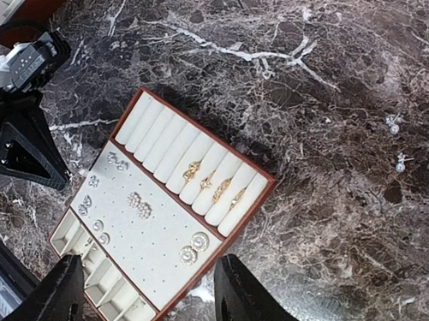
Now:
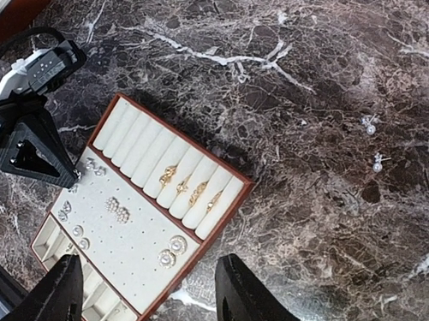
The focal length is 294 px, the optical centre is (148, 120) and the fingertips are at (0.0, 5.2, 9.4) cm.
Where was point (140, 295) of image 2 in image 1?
[160, 292]
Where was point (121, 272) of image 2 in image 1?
[141, 268]
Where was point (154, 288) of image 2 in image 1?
[174, 285]
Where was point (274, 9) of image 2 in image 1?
[299, 6]
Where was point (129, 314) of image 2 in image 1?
[148, 310]
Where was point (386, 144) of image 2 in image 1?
[409, 144]
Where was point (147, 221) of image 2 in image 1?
[169, 217]
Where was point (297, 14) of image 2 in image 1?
[322, 10]
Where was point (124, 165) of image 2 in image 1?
[147, 160]
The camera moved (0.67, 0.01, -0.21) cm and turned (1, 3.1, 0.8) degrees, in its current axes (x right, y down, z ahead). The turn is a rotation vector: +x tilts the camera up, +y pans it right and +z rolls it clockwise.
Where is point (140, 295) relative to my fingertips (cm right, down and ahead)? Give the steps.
In image 1: (160, 292)
Lens distortion: too large to triangulate
Depth ~ 22.3 cm
Right of the camera ~ -0.6 cm
Down from the camera ~ 15.1 cm
Offset = (right, down, depth) - fingertips = (-0.6, 15.1, 22.3) - (0.0, 5.2, 9.4) = (-0.6, 9.9, 12.9) cm
Would closing now pinch that exact spot? no
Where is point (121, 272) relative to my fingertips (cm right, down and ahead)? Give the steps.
In image 1: (141, 268)
Lens distortion: too large to triangulate
Depth ~ 23.8 cm
Right of the camera ~ -2.4 cm
Down from the camera ~ 13.6 cm
Offset = (right, down, depth) - fingertips = (-2.4, 13.6, 23.8) - (0.0, 5.2, 9.4) = (-2.4, 8.4, 14.4) cm
Would closing now pinch that exact spot? no
